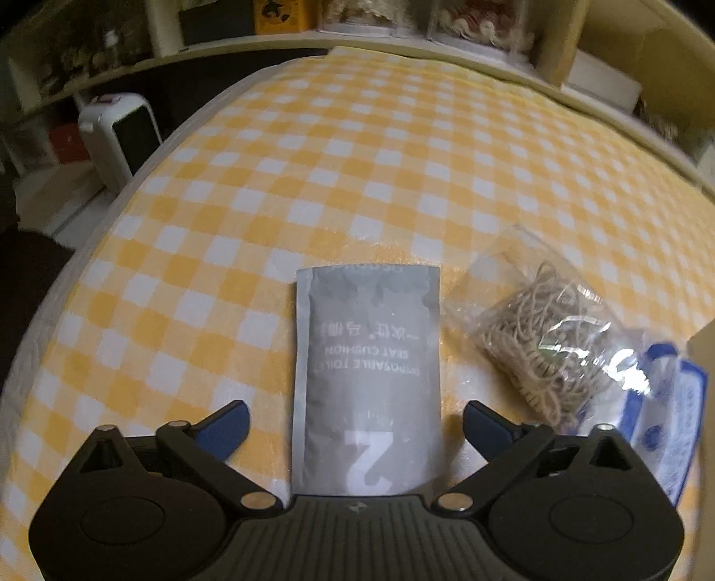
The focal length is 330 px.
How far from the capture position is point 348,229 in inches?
7.86

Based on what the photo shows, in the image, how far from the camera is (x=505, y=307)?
159 millimetres

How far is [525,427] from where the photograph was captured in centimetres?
9.8

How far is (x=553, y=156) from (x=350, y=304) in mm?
296

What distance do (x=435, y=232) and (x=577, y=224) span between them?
14.4 centimetres

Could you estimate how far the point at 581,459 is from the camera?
6.9cm

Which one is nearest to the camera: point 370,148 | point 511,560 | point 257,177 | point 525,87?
point 511,560

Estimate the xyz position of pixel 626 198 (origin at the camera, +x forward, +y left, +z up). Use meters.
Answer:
(0.264, -0.305, 0.145)

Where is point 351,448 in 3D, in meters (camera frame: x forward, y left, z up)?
(0.122, 0.002, -0.047)

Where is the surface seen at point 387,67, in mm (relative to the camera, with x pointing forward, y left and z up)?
(336, -40, 337)

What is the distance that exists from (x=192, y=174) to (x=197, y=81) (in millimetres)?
489

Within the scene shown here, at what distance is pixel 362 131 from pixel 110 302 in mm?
233

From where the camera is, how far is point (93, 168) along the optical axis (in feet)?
2.035

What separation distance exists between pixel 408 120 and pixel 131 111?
0.461 metres

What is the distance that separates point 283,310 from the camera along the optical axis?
0.173 m

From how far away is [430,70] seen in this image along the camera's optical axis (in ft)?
1.118

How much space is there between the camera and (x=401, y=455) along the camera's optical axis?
4.94 inches

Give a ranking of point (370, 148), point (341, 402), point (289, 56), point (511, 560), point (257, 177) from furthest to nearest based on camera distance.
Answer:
point (289, 56)
point (370, 148)
point (257, 177)
point (341, 402)
point (511, 560)

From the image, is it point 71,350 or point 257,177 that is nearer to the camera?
point 71,350

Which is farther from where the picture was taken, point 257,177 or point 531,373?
point 257,177

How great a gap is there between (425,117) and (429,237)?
0.163 metres

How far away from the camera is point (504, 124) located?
11.34 inches

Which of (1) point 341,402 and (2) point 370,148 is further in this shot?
(2) point 370,148
